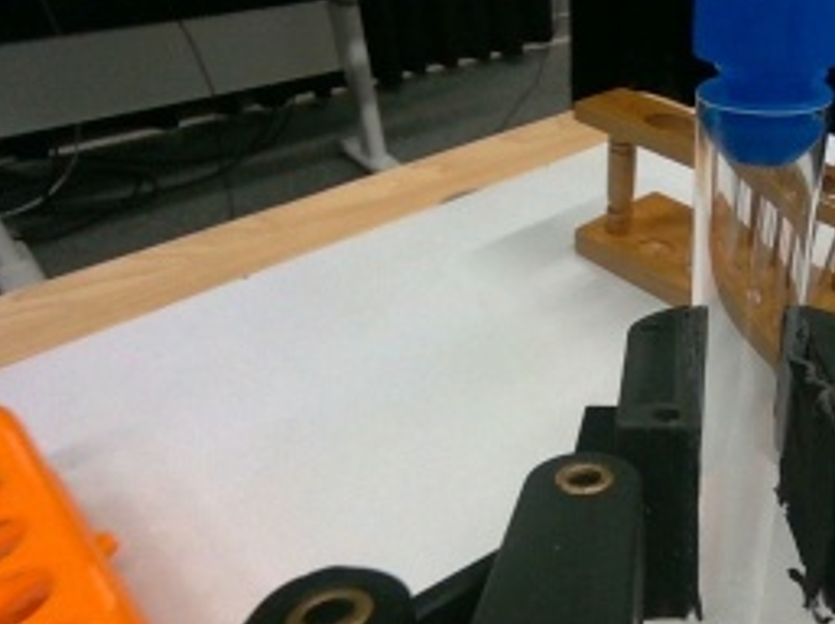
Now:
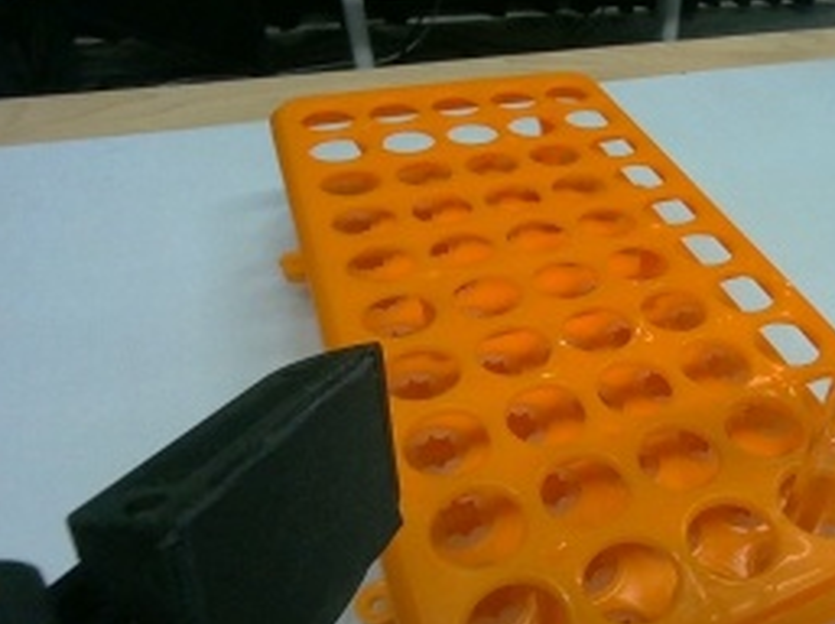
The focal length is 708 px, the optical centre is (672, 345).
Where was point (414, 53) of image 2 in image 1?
[62, 194]
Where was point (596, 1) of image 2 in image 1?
[284, 93]
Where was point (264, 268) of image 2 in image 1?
out of view
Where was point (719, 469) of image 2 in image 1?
out of view
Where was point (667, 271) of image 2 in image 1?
out of view
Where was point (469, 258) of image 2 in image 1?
out of view
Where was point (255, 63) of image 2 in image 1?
out of view
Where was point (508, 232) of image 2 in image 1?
out of view
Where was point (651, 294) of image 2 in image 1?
out of view
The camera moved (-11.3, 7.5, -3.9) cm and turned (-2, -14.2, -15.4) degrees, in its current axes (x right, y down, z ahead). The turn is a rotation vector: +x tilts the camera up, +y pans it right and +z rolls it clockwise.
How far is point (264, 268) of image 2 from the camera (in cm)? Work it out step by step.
In image 1: out of view, so can't triangulate
Depth ≈ 26.0 cm
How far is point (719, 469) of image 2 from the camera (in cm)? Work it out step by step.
In image 1: out of view, so can't triangulate
Depth ≈ 15.7 cm
